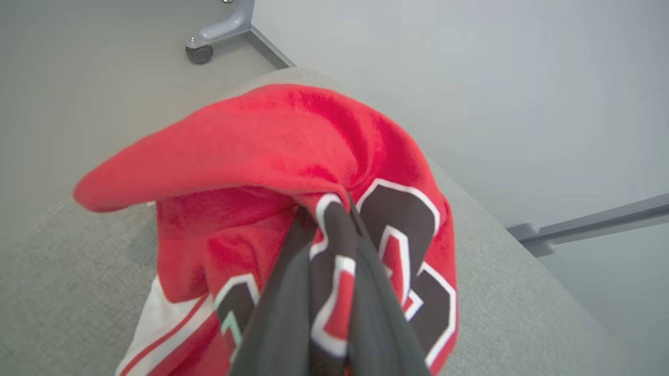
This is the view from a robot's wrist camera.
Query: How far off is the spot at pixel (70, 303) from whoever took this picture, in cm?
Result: 15.8 centimetres, roughly.
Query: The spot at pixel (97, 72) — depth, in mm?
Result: Roughly 589 millimetres from the viewpoint.
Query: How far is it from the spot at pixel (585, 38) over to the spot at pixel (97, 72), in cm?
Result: About 99.3 centimetres apart.
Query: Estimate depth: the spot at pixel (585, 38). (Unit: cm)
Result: Roughly 38.2 centimetres from the viewpoint.
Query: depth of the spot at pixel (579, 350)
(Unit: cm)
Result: Estimated at 33.3 centimetres.
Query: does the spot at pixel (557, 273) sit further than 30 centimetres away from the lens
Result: yes
